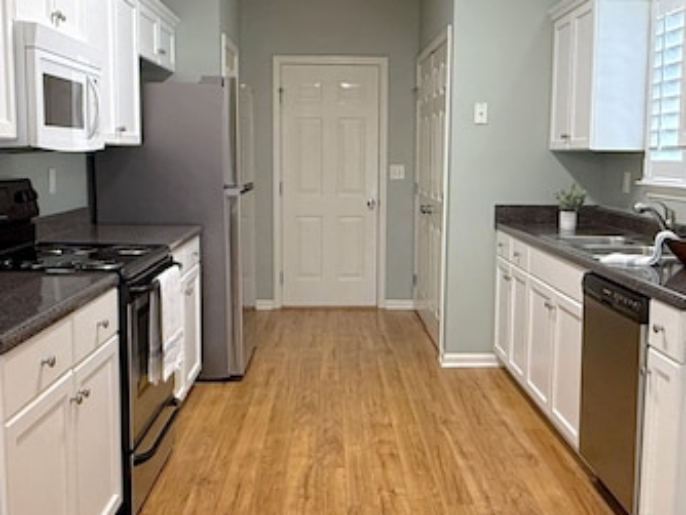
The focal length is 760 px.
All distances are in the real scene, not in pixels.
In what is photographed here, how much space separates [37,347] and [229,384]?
8.32ft

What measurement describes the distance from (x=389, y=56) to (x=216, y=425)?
12.3 feet

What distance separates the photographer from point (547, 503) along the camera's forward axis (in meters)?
2.90

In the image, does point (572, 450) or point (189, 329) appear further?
point (189, 329)

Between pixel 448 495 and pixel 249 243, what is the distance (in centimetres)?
344

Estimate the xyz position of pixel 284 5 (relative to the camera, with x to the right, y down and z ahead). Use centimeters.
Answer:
(-48, -209, 630)

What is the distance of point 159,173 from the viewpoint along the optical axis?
13.9ft

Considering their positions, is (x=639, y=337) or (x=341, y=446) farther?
(x=341, y=446)

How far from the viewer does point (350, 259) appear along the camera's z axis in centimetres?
661

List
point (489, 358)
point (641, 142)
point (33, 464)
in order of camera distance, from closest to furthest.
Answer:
point (33, 464)
point (641, 142)
point (489, 358)

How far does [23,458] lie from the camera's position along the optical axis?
1.85 meters

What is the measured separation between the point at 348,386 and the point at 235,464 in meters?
1.21

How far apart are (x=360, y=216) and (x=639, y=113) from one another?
306cm

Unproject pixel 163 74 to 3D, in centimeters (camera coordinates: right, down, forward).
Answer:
(-115, -118, 494)

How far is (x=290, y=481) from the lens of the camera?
10.2 feet

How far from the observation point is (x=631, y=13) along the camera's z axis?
3788 mm

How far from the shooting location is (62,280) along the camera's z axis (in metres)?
2.47

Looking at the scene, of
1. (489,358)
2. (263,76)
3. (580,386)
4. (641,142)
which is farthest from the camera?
(263,76)

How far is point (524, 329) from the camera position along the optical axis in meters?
4.01

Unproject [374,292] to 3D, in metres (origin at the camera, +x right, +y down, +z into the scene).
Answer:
(0.28, 0.30, 6.66)

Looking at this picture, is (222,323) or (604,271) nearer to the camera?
(604,271)

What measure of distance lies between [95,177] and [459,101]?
214 cm

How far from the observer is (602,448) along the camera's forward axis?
9.26 feet
